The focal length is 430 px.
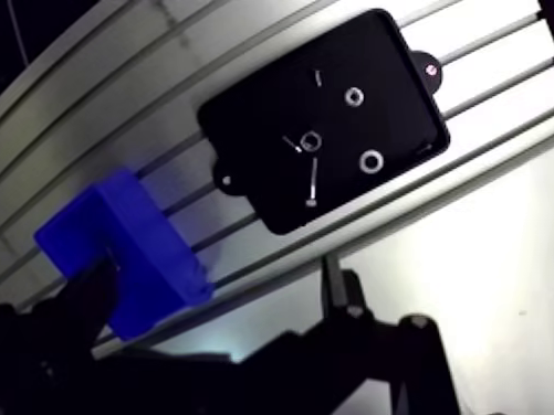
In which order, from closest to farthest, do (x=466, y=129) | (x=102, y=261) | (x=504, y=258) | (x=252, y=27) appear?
(x=102, y=261) < (x=252, y=27) < (x=466, y=129) < (x=504, y=258)

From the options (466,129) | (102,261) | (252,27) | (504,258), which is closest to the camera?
(102,261)

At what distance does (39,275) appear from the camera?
486 mm

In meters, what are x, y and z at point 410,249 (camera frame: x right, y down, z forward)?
(0.140, 0.044, 0.430)

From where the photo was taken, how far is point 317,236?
446mm

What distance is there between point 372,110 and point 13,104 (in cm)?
39.0

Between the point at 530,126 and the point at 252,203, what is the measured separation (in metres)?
0.30

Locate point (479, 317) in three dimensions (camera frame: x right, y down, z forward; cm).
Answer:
(24.3, 13.2, 45.7)

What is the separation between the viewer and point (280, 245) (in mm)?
446

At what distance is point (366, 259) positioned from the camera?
0.43 m

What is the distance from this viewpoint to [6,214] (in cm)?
45.4

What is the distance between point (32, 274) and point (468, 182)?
0.54 m

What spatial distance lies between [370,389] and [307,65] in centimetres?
40.2

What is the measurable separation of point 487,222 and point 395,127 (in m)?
0.15

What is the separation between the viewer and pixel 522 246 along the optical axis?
41.9 cm

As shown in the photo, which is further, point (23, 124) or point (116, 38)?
point (23, 124)

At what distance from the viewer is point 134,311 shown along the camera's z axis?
1.491 feet

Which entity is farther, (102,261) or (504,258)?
(504,258)

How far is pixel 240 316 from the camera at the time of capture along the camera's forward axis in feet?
1.55

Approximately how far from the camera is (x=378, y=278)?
1.422 feet

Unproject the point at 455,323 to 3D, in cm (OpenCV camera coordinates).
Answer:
(21.2, 13.9, 46.2)

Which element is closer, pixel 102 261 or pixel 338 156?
pixel 102 261

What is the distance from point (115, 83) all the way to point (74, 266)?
0.19 metres
